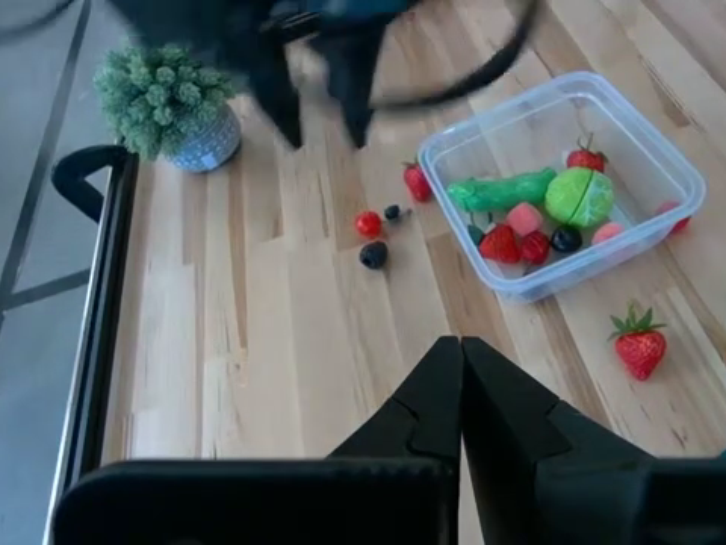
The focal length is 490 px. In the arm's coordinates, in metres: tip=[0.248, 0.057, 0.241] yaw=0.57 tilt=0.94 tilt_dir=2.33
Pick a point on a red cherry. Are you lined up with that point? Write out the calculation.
Red cherry: pixel (366, 220)
Where the gripper would land if lowered straight down: (538, 510)
Error right in the picture ~ -0.125 m
Error up in the picture ~ 0.248 m
Picture right, in the arm's axes = (cos(yaw), sin(yaw)) = (cos(0.57), sin(0.57)) = (0.842, 0.540)
Picture up, in the arm's axes = (-sin(yaw), cos(yaw)) = (-0.540, 0.842)
Move = error right * picture right + error up * picture up = -0.125 * (0.842, 0.540) + 0.248 * (-0.540, 0.842) = (-0.239, 0.141) m
New position = tip + move = (0.248, 0.057) + (-0.239, 0.141) = (0.009, 0.198) m
Distance to move = sqrt((-0.239)**2 + 0.141**2) = 0.277 m
Lined up (within 0.02 m)? 0.277 >= 0.02, so no
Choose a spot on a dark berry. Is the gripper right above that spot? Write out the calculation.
Dark berry: pixel (374, 256)
Where the gripper would land if lowered straight down: (538, 510)
Error right in the picture ~ -0.116 m
Error up in the picture ~ 0.208 m
Picture right, in the arm's axes = (cos(yaw), sin(yaw)) = (cos(0.57), sin(0.57)) = (0.842, 0.540)
Picture up, in the arm's axes = (-sin(yaw), cos(yaw)) = (-0.540, 0.842)
Move = error right * picture right + error up * picture up = -0.116 * (0.842, 0.540) + 0.208 * (-0.540, 0.842) = (-0.210, 0.112) m
New position = tip + move = (0.248, 0.057) + (-0.210, 0.112) = (0.038, 0.169) m
Distance to move = sqrt((-0.210)**2 + 0.112**2) = 0.238 m
Lined up (within 0.02 m)? 0.238 >= 0.02, so no
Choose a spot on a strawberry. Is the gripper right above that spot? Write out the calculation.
Strawberry: pixel (639, 345)
Where the gripper would land if lowered straight down: (538, 510)
Error right in the picture ~ 0.080 m
Error up in the picture ~ 0.096 m
Picture right, in the arm's axes = (cos(yaw), sin(yaw)) = (cos(0.57), sin(0.57)) = (0.842, 0.540)
Picture up, in the arm's axes = (-sin(yaw), cos(yaw)) = (-0.540, 0.842)
Move = error right * picture right + error up * picture up = 0.080 * (0.842, 0.540) + 0.096 * (-0.540, 0.842) = (0.016, 0.124) m
New position = tip + move = (0.248, 0.057) + (0.016, 0.124) = (0.264, 0.181) m
Distance to move = sqrt(0.016**2 + 0.124**2) = 0.125 m
Lined up (within 0.02 m)? 0.125 >= 0.02, so no
